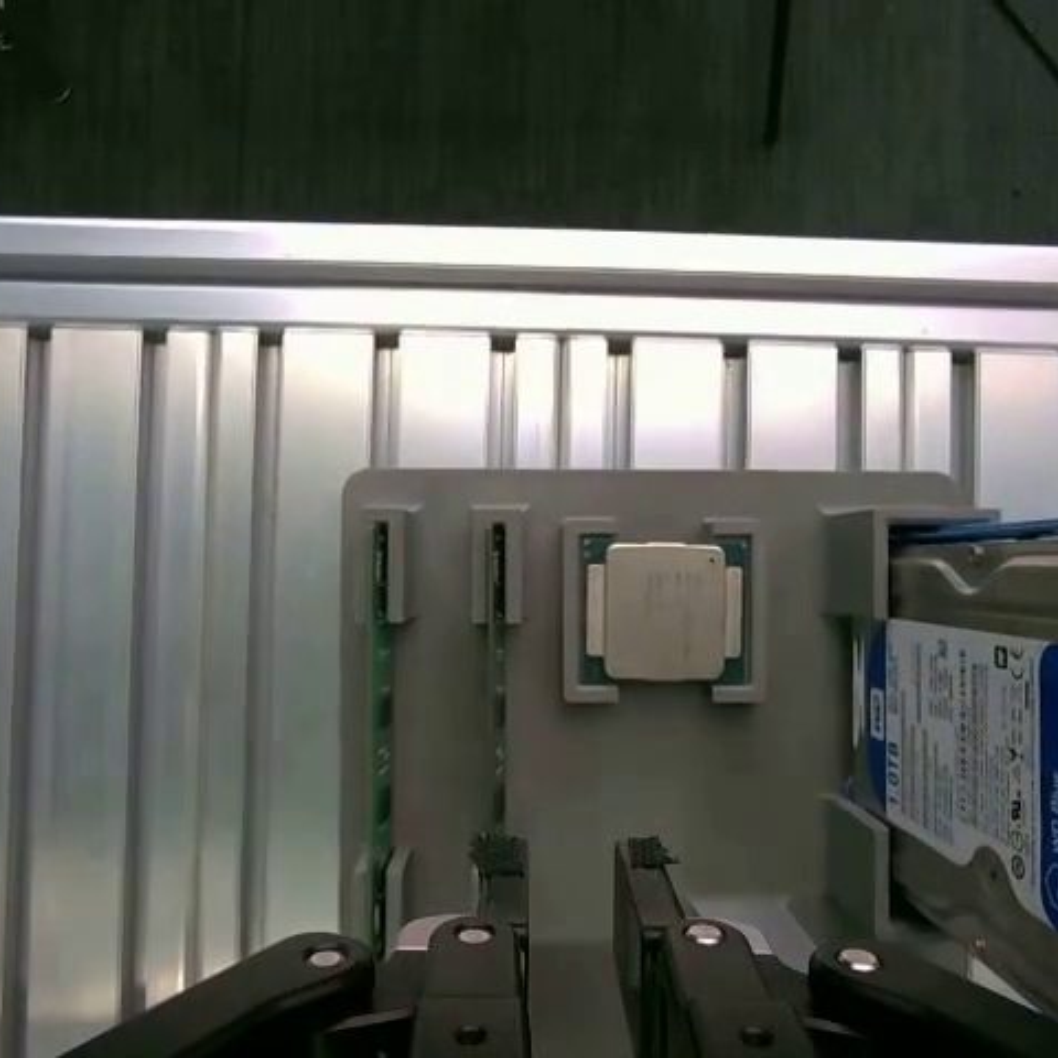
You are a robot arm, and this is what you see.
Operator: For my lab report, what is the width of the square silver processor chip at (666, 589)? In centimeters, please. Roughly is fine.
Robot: 4 cm
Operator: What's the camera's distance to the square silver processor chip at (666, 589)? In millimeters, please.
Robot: 274 mm
